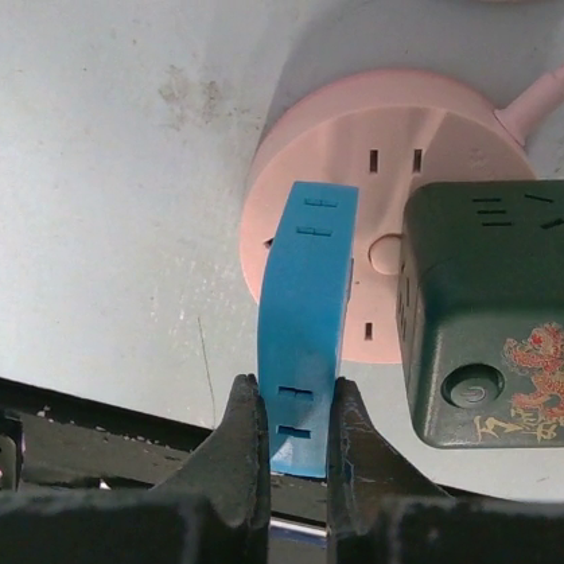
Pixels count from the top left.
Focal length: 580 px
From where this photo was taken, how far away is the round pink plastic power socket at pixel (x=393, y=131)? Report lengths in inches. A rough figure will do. 6
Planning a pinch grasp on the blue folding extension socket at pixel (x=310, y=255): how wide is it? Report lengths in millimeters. 16
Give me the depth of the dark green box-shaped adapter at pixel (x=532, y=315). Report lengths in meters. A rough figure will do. 0.13
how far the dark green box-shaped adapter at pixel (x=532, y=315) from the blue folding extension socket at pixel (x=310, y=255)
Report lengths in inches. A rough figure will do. 2
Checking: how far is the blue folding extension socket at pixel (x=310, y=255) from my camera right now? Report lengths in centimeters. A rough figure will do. 12
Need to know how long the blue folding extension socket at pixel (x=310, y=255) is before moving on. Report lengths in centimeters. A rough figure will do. 7
